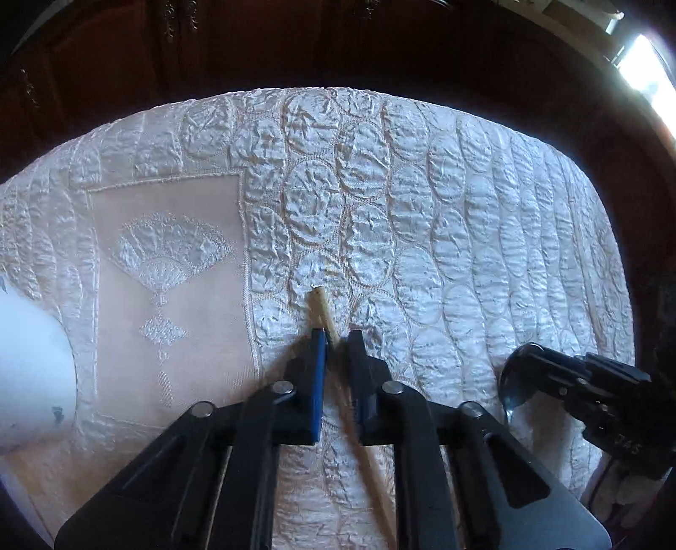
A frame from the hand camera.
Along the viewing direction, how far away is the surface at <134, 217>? 10.8 centimetres
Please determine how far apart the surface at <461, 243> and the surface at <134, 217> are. 19.0 centimetres
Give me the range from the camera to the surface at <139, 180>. 10.3 centimetres
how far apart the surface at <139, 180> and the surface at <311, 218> 9.8 centimetres
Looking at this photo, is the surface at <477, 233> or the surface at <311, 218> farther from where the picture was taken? The surface at <477, 233>
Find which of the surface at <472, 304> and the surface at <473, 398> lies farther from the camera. The surface at <472, 304>
